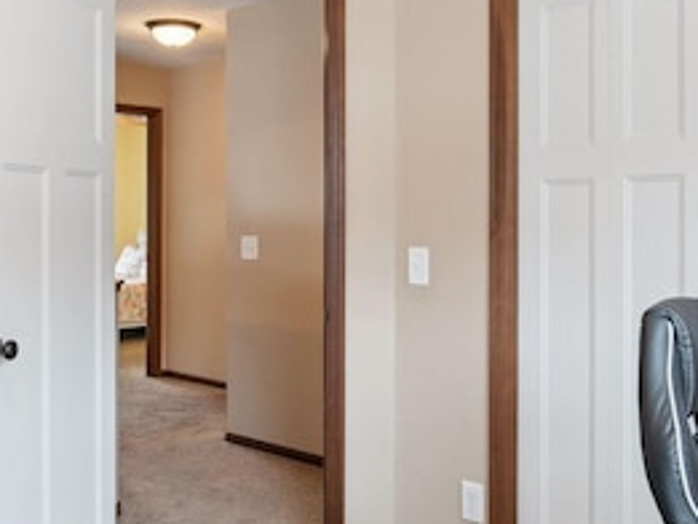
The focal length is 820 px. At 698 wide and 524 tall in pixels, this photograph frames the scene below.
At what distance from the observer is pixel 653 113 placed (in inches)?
91.8

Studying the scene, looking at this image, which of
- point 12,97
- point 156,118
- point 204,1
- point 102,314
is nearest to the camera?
point 12,97

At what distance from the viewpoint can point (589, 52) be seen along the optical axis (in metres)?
2.44

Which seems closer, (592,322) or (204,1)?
(592,322)

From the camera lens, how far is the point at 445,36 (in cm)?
271

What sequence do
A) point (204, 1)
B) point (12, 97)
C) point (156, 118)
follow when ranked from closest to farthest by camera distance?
point (12, 97) → point (204, 1) → point (156, 118)

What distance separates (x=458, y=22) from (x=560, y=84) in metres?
0.42

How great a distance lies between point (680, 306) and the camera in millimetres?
1338

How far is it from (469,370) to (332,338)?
0.50m

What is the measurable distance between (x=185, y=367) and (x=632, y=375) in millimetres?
4549

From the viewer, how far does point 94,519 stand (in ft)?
8.74

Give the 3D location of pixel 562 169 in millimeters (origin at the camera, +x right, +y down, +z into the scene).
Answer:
(650, -285, 2503)

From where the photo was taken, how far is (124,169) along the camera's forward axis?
357 inches

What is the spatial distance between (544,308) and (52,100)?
163 centimetres

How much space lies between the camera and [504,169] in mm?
2582

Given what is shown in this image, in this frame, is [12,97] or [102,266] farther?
[102,266]

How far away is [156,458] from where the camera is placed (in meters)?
4.46

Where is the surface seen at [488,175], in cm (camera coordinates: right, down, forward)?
(44, -28, 262)

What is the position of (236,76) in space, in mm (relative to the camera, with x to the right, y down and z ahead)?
(-668, -1106, 4792)

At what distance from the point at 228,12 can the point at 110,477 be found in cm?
296

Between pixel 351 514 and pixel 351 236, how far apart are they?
38.4 inches

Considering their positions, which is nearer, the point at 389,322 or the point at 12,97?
the point at 12,97

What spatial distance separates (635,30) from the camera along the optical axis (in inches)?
92.5
